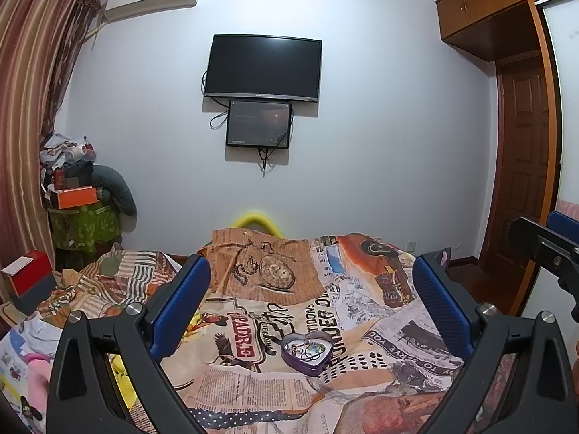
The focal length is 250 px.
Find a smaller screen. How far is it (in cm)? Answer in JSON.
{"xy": [258, 124], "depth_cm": 145.2}
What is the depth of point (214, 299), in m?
0.605
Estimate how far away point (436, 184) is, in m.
1.820
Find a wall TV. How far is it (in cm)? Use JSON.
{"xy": [264, 67], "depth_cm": 140.4}
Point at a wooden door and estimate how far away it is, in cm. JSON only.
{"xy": [519, 185], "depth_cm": 152.5}
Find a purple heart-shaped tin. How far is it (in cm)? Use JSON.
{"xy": [306, 352], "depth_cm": 38.7}
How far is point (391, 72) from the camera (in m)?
1.621
